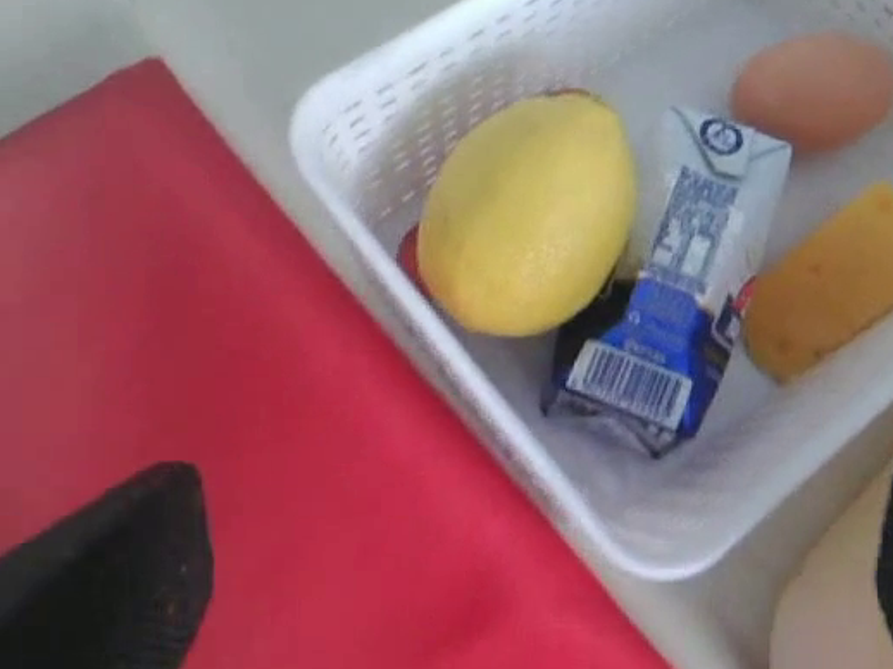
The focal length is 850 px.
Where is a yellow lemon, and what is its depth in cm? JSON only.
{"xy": [530, 209], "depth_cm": 21.6}
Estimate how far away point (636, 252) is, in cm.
24.7
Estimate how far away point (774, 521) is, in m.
0.28
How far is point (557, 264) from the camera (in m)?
0.22
